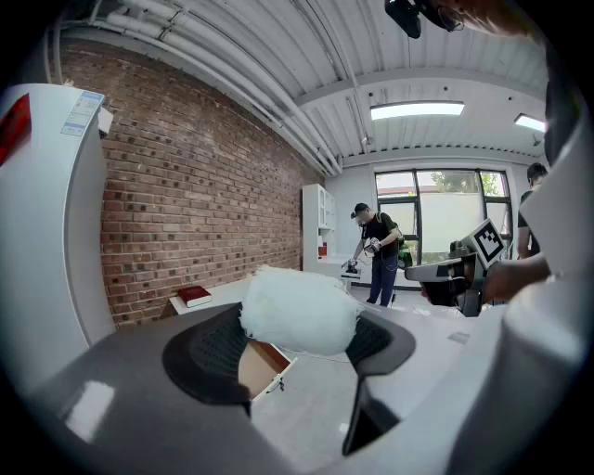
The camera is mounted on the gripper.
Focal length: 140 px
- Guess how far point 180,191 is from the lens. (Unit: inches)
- About 30.6 in from the camera.
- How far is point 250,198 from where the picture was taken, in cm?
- Roughly 132.7 cm.
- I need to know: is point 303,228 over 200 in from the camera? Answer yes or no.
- No
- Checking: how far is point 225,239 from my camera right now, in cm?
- Its depth is about 110.3 cm.
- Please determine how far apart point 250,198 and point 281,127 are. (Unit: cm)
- The distance is about 106.2 cm.
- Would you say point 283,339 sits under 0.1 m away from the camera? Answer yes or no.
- Yes
